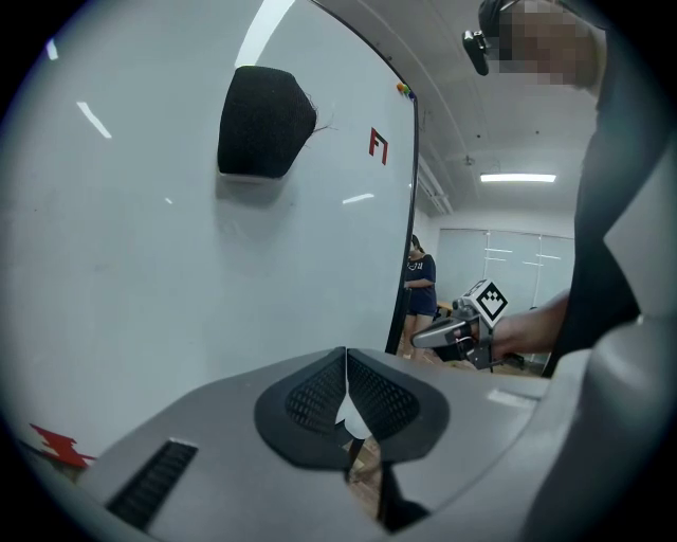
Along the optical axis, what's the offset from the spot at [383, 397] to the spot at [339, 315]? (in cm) 15.9 cm.
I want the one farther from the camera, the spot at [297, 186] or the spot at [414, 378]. The spot at [297, 186].
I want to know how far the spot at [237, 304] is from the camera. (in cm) 13.6 cm.
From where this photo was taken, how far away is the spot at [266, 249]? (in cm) 14.8 cm.
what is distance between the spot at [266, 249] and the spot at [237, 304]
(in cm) 6.0 cm.
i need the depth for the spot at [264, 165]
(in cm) 10.8 cm.
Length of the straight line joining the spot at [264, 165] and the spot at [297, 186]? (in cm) 5.3 cm.
